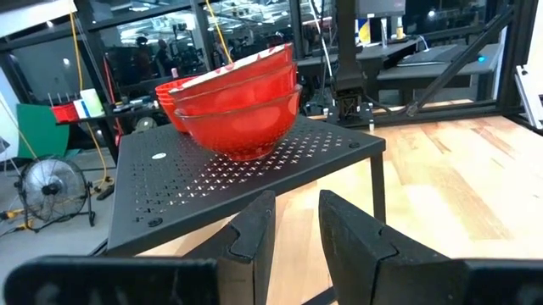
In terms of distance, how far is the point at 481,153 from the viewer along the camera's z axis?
0.51m

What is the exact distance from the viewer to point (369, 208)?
41.8cm

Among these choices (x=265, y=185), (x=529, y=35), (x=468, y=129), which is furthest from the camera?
(x=468, y=129)

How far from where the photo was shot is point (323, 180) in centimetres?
52.4

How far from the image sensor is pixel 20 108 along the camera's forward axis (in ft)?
6.24

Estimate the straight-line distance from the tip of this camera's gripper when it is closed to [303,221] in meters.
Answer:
0.32

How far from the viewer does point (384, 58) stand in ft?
3.82

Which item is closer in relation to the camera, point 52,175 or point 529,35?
point 529,35

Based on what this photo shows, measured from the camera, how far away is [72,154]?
2.16 metres

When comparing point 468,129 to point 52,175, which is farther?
point 52,175

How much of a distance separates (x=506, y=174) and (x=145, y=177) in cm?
52.8

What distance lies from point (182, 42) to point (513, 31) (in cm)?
222.4

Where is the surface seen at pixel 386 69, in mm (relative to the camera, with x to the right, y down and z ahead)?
(508, -386, 1233)

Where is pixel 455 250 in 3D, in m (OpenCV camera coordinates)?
(0.210, 0.111, 0.316)

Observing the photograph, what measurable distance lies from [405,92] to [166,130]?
98.5 cm

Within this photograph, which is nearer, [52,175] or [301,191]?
[301,191]

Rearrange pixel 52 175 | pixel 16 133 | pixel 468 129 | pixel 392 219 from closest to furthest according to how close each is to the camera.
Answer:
pixel 392 219 → pixel 468 129 → pixel 52 175 → pixel 16 133

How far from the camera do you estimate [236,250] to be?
60mm

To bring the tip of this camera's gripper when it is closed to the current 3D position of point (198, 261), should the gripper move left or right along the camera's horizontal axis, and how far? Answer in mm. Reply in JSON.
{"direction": "left", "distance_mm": 20}

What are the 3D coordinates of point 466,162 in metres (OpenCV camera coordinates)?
(0.350, 0.014, 0.495)

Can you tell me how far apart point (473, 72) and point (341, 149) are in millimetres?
672

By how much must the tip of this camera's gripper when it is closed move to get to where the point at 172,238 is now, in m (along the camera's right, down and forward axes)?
(-0.078, 0.037, 0.073)

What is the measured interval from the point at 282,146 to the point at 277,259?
0.16 metres

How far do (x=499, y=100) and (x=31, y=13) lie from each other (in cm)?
283.6

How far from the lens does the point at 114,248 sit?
16.7 centimetres

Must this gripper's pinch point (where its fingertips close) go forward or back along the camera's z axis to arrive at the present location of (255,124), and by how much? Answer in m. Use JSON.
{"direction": "forward", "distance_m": 0.114}

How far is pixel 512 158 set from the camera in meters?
0.47
